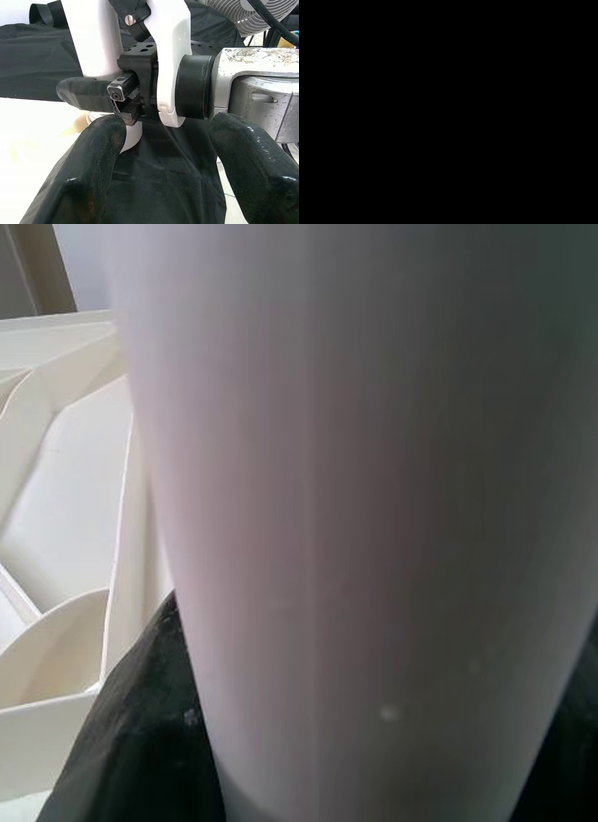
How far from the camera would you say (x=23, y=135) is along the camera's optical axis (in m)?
0.185

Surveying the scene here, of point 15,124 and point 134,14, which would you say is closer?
point 134,14

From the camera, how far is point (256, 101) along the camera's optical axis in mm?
93

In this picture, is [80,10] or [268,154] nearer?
[268,154]

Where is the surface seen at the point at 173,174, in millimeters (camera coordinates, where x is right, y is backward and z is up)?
(21, -175, -58)

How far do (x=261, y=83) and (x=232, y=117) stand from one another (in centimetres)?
2.5

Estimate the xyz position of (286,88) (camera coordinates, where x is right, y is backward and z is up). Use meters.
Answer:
(0.061, -0.085, 0.011)

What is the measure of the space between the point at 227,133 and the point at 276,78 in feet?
0.125

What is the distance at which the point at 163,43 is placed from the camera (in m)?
0.103

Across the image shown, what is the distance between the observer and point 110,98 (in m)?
0.124

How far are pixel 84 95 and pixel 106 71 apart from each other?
2.4 cm

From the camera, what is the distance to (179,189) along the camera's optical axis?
0.166m

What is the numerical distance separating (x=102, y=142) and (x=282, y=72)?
87 millimetres

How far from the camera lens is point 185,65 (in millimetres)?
114

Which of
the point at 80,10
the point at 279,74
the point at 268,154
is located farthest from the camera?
the point at 80,10

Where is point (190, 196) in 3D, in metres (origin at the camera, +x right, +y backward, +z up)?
(0.033, -0.162, -0.072)

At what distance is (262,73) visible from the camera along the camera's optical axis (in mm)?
92

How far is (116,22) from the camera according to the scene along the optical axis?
13.5 centimetres

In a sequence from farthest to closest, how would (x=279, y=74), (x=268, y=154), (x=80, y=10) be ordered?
(x=80, y=10)
(x=279, y=74)
(x=268, y=154)

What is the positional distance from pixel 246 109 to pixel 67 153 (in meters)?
0.087

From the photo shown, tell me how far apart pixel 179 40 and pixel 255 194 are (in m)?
0.085

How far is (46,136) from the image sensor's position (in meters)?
0.185

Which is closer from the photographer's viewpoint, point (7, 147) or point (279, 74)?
point (279, 74)
